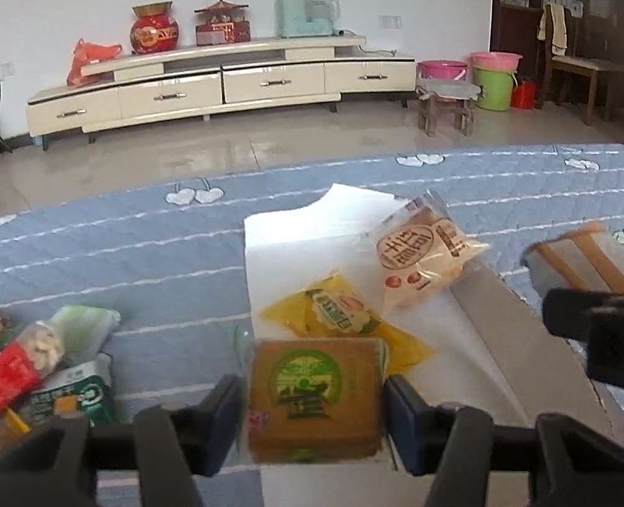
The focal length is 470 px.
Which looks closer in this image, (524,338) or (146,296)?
(524,338)

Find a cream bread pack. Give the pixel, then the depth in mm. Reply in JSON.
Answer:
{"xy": [421, 256], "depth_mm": 293}

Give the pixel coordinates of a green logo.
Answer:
(316, 396)

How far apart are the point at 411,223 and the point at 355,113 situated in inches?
91.59

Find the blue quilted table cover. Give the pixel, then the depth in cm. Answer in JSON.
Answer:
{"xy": [101, 246], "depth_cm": 41.2}

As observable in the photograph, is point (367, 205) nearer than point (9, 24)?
Yes

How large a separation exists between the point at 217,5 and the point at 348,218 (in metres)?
2.271

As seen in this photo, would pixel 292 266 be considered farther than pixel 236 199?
No

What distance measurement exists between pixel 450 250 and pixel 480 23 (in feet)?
9.172

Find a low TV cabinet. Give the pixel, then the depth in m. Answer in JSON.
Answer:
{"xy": [219, 85], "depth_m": 2.320}

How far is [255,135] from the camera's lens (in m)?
2.247

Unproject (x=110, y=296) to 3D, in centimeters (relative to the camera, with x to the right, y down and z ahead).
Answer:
(-16.2, 3.2, 35.0)

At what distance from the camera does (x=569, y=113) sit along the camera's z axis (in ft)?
8.581

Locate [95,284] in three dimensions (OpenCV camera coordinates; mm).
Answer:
(-182, 24, 363)

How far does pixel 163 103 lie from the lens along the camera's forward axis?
230.2cm

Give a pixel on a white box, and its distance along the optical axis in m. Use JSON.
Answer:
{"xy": [294, 240], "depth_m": 0.391}

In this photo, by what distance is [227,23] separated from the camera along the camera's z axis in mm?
2221

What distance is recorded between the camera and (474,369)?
26.2 centimetres

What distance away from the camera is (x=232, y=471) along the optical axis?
0.215 metres

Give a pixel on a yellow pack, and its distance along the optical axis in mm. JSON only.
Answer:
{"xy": [337, 318], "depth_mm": 248}

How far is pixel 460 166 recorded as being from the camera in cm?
55.8

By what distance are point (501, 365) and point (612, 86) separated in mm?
3120

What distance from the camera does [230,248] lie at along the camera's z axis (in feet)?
1.300
